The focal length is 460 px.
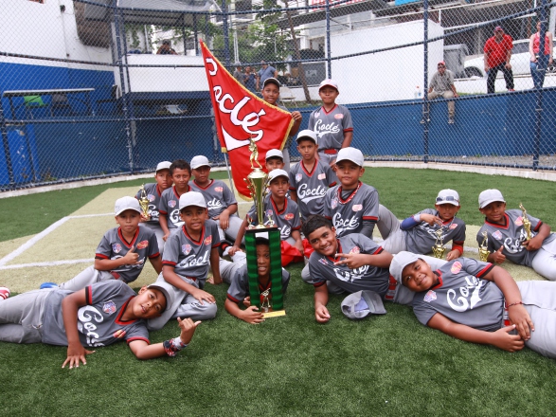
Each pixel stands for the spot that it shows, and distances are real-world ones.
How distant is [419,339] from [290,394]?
95 cm

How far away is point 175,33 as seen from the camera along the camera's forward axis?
13.8 meters

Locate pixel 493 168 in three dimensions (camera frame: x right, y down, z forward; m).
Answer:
(4.11, -0.77, 8.64)

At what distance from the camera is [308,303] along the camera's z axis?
3.52 meters

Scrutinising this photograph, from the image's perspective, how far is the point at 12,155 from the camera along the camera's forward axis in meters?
10.1

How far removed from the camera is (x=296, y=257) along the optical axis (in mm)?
4450

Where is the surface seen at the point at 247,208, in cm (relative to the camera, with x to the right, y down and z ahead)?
(-45, 1, 682)

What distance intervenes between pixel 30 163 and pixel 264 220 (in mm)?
7903

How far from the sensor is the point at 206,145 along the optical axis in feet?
40.6

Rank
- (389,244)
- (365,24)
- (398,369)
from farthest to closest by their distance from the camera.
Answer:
1. (365,24)
2. (389,244)
3. (398,369)

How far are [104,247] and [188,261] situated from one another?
2.20 ft

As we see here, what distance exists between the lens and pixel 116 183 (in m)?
10.4

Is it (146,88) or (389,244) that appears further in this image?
(146,88)

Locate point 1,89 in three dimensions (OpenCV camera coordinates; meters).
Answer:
(-6.19, -2.66, 10.47)

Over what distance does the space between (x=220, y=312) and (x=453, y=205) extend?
2.12 m

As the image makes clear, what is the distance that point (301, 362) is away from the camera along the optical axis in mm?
2663

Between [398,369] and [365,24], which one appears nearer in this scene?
[398,369]

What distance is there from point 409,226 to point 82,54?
1222cm

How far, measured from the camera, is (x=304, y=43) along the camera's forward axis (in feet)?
68.8

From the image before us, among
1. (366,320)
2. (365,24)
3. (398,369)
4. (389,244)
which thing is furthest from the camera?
(365,24)

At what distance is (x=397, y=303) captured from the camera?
339 cm

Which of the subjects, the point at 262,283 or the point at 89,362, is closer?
the point at 89,362

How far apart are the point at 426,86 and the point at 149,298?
8.11 metres
